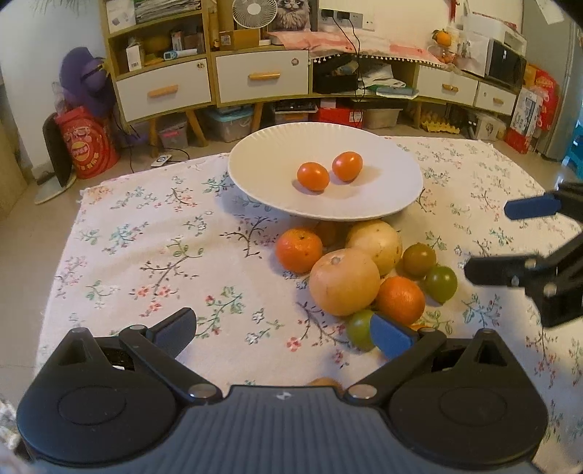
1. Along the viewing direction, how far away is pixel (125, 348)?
78 mm
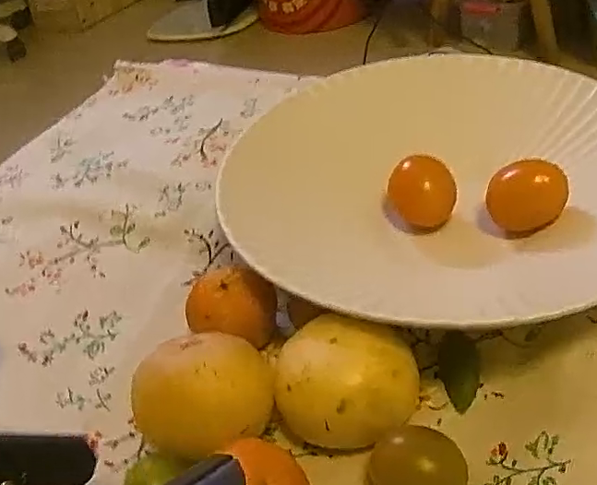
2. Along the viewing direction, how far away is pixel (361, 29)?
1343 mm
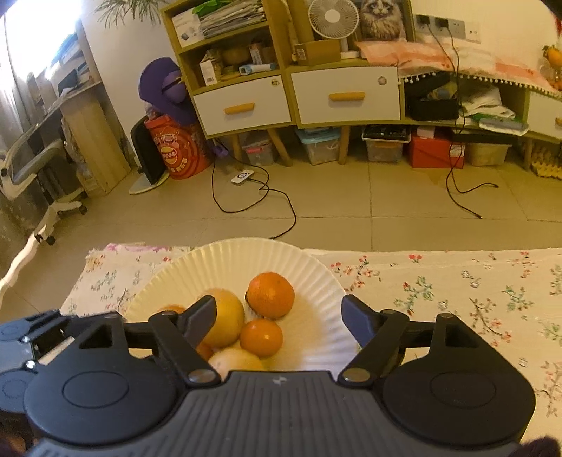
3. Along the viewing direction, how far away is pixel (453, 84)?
590 mm
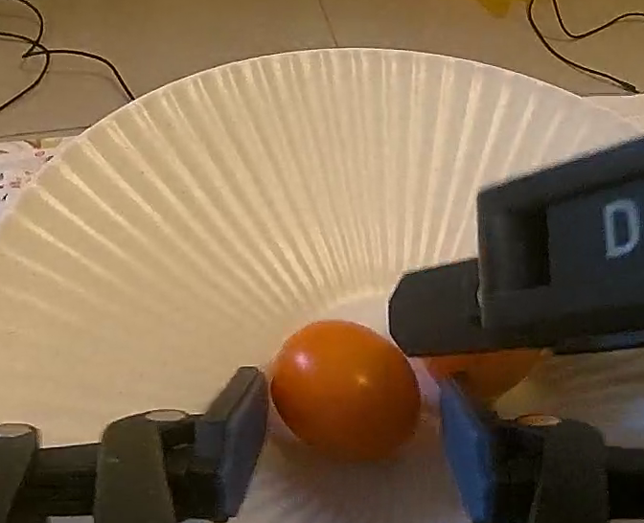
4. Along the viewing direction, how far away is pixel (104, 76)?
807 mm
